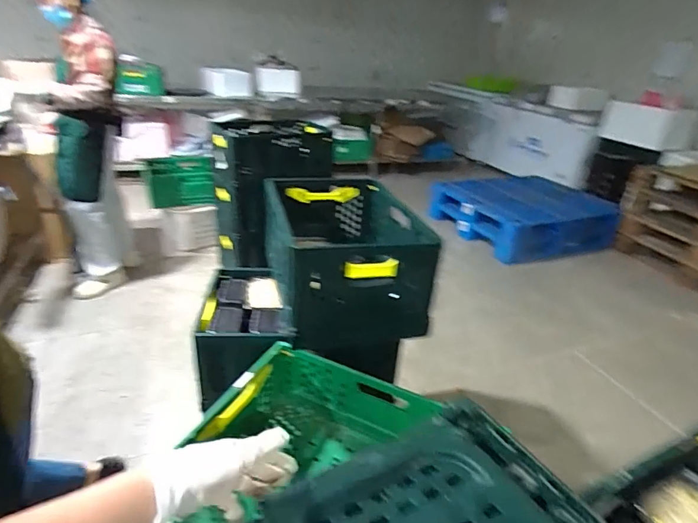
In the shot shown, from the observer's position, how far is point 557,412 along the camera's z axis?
189.4 cm

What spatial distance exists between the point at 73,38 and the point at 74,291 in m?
1.338

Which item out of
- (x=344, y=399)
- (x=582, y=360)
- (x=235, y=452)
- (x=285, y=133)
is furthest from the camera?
(x=285, y=133)

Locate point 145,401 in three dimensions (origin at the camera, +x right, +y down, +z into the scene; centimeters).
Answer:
(-86.9, 59.8, 185.9)

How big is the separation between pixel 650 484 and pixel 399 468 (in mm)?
350

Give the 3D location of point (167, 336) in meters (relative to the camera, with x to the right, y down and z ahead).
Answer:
(-0.919, 0.382, 2.203)

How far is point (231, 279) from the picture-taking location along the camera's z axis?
5.206 ft

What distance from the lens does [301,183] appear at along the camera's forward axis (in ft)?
5.335

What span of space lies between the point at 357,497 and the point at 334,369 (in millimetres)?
726

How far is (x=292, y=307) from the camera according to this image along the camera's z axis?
1.184 m

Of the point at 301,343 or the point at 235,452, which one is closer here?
the point at 235,452

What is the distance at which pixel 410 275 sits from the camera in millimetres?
1182

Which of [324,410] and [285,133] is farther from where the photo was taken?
[285,133]

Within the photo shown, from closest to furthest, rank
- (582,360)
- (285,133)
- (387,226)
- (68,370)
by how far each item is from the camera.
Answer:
1. (387,226)
2. (68,370)
3. (582,360)
4. (285,133)

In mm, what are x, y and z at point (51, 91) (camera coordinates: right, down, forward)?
(-1471, -842, 2157)

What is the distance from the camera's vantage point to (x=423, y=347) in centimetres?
223.9

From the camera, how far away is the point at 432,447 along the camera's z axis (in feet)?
1.626

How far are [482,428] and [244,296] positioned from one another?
3.695ft

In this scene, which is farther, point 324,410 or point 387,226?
point 387,226

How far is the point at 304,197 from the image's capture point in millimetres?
1647

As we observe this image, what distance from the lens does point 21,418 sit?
665 millimetres

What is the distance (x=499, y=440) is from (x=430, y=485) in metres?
0.100

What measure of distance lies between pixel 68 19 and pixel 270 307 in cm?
187.8
